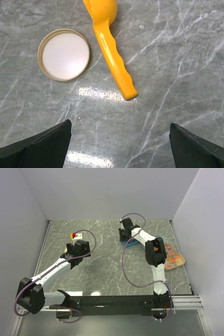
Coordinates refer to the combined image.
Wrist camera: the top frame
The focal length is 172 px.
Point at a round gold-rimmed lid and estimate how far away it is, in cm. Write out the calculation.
Pixel: (63, 54)
Endpoints: (63, 28), (63, 81)
Apparent size = 81 - 28 = 53 px
Actual size ≈ 8.7 cm
Depth = focal length · actual size / apparent size = 172 · 8.7 / 53 = 28.2 cm
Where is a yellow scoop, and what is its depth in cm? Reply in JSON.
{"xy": [112, 48], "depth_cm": 24.7}
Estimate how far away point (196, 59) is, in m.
0.271
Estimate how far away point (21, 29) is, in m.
0.291
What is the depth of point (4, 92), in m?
0.285
